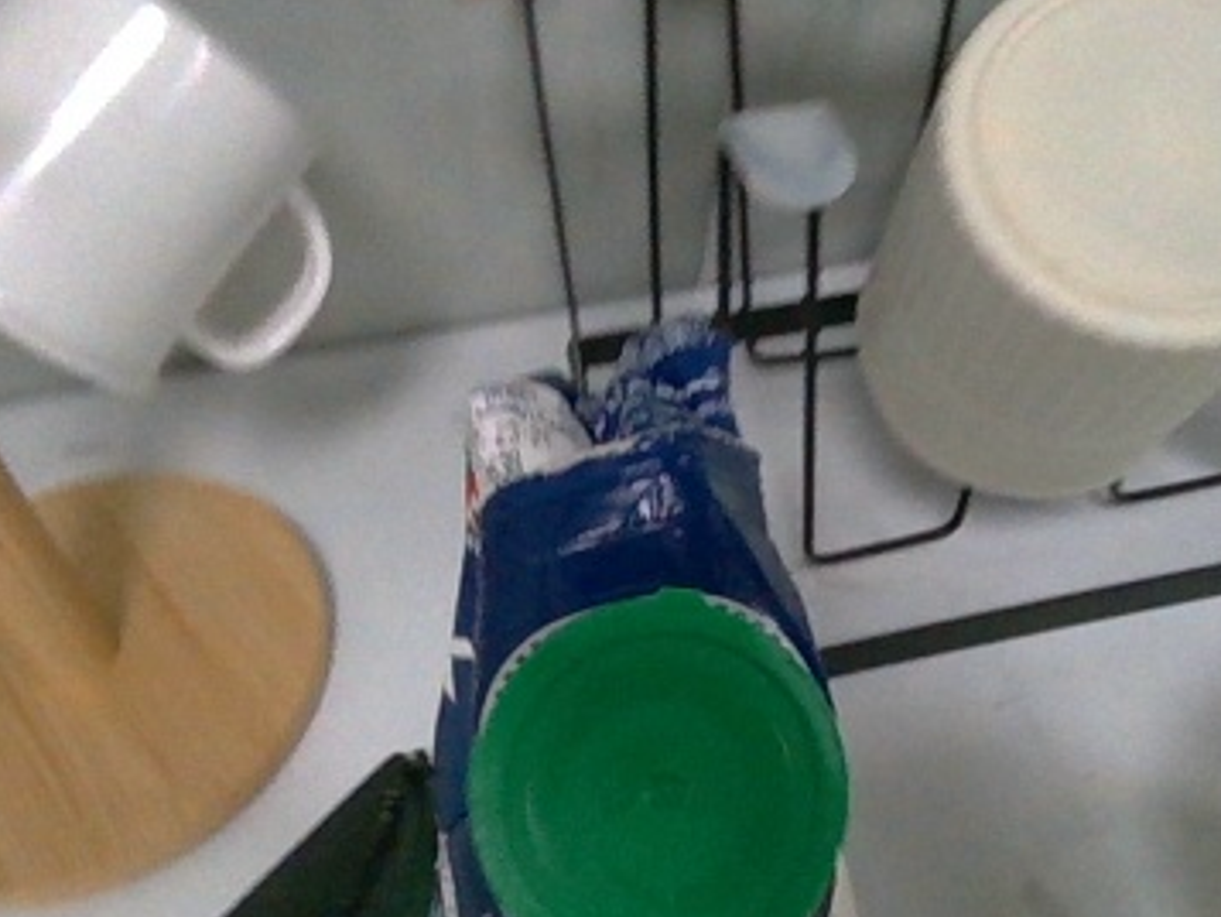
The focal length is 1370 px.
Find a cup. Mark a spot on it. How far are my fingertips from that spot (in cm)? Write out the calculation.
Where the fingertips would meet: pixel (810, 768), depth ≈ 10.2 cm
Cup: pixel (87, 159), depth ≈ 24.6 cm
Forward = object depth - fingertip depth = 24.6 - 10.2 = 14.4 cm
Right of the fingertips ≈ -11.8 cm
Down from the fingertips ≈ -8.0 cm
Total distance = √(forward² + right² + down²) = √(14.4² + (-11.8)² + (-8.0)²) = 20.3 cm
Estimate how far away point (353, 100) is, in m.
0.345
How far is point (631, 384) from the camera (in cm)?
14.0
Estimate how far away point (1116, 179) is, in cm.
23.0
